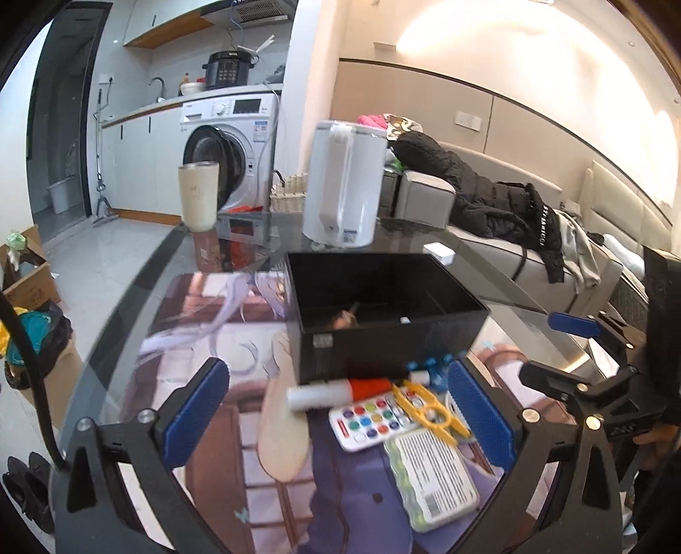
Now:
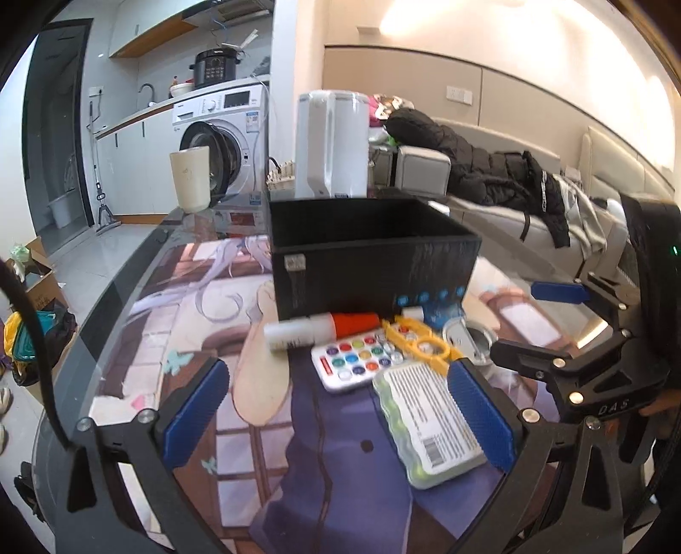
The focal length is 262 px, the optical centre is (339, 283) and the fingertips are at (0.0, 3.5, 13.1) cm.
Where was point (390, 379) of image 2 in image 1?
[399, 444]
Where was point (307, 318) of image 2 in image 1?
[326, 383]
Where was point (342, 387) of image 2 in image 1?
[358, 448]
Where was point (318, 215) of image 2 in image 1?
[335, 270]
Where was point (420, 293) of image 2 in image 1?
[428, 358]
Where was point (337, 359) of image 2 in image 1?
[352, 422]
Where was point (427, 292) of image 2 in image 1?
[434, 358]
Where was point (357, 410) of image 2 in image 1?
[370, 468]
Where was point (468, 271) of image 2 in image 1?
[473, 337]
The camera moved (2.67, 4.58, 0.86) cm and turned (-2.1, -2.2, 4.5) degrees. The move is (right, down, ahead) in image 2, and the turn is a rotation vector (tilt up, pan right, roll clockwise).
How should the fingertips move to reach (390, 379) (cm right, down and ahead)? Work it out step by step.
Match in image 1: (399, 444)
Lens distortion: too large to triangulate
Depth ~ 14.7 cm
Right of the camera ~ 3.0 cm
Down from the camera ~ 5.7 cm
Offset = (right, down, depth) - fingertips = (3.0, 5.7, 14.7) - (0.0, 3.5, 13.1) = (3.0, 2.2, 1.6) cm
Between the fingers? no
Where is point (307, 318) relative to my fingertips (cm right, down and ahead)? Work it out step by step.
Match in image 1: (326, 383)
Lens distortion: too large to triangulate
Depth ~ 18.4 cm
Right of the camera = (x - centre x) * depth / focal length = (307 - 339) * 18.4 / 262 = -2.2 cm
Down from the camera = (y - centre y) * depth / focal length = (318 - 283) * 18.4 / 262 = 2.5 cm
Offset = (right, down, depth) - fingertips = (-2.2, 2.5, 18.4) - (0.0, 3.5, 13.1) = (-2.2, -1.0, 5.3) cm
Between the fingers? no
